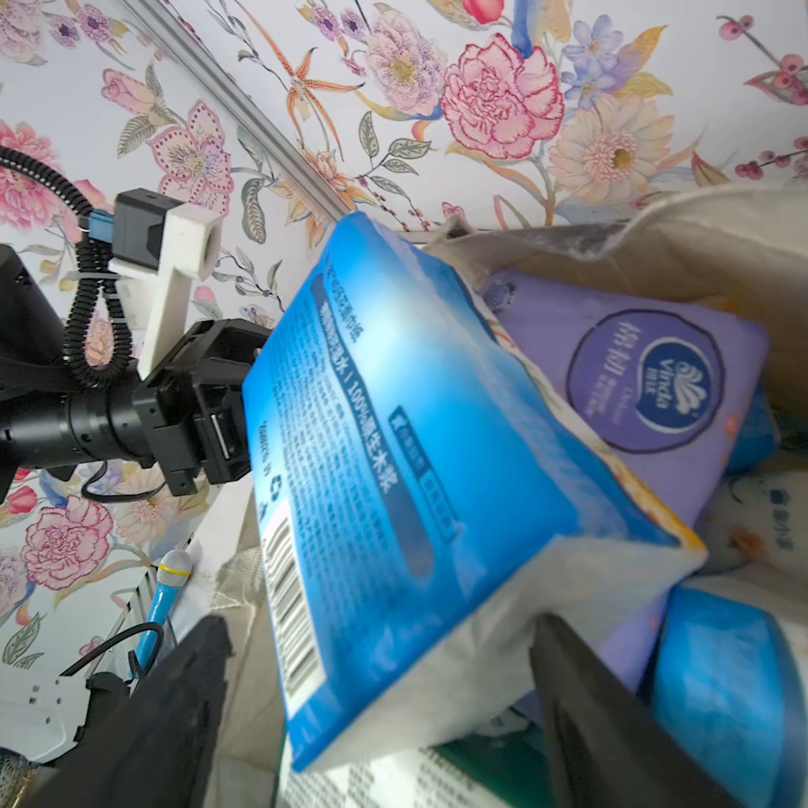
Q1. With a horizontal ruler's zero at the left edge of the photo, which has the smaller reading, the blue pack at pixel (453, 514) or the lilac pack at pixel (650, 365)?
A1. the blue pack

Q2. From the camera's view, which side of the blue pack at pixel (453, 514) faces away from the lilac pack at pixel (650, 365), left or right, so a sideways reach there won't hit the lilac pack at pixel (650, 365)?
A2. left

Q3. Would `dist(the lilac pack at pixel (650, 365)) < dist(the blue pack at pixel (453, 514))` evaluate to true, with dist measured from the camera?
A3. no

